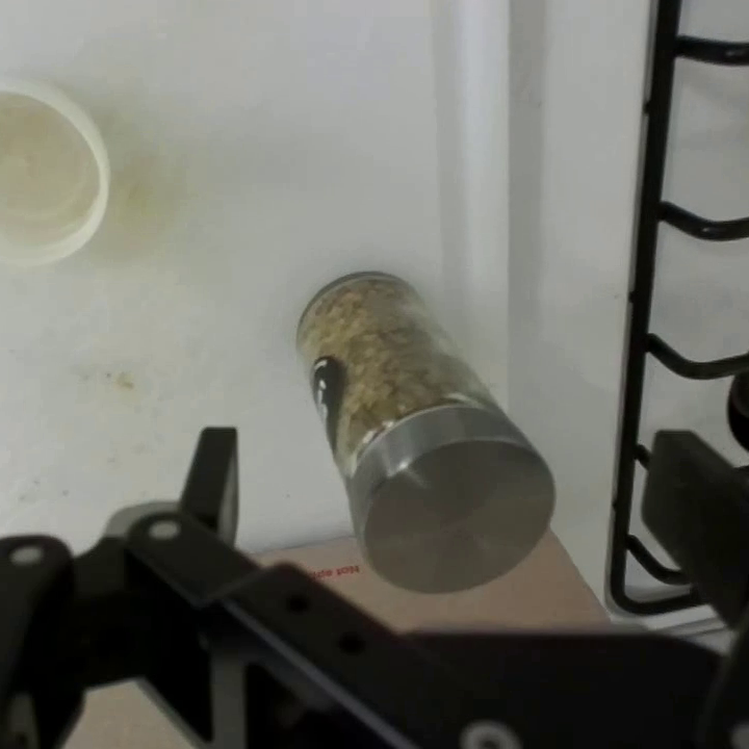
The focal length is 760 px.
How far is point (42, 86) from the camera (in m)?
0.19
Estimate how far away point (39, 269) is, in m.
0.22
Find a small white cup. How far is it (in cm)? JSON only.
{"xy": [15, 162], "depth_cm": 20.2}
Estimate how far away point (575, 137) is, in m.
0.26
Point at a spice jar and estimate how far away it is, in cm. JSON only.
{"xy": [444, 471], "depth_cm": 15.8}
